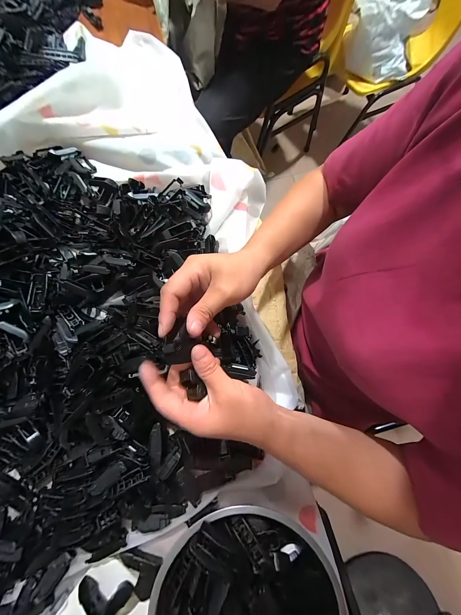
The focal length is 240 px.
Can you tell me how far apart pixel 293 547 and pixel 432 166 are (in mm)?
413

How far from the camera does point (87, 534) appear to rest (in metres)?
0.280

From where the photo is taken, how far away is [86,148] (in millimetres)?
420

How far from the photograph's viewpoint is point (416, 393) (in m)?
0.202

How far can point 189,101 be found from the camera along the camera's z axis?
1.514 ft

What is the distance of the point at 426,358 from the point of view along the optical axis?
0.196 meters

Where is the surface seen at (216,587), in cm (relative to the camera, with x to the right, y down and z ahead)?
(-1.6, 29.3, 25.4)

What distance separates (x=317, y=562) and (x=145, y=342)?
0.329 metres

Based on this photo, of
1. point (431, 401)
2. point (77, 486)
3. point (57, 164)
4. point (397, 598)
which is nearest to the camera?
point (431, 401)

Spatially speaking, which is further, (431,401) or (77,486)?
(77,486)

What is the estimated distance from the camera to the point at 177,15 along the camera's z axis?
692 millimetres

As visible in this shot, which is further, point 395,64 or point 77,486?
point 395,64

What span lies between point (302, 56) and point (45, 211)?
30.73 inches

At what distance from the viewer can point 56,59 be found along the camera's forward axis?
416mm

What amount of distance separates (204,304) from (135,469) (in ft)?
0.786

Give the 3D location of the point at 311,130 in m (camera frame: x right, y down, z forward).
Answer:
(0.342, -0.759, 1.011)

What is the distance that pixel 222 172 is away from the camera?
0.401 meters

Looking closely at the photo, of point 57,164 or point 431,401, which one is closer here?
point 431,401

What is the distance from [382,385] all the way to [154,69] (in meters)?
0.640

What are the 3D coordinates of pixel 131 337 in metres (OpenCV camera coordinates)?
(-0.132, 0.040, 0.310)

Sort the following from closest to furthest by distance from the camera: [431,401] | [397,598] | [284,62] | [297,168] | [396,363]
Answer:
[431,401], [396,363], [284,62], [397,598], [297,168]

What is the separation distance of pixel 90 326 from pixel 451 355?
385mm

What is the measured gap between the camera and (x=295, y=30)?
0.583 meters
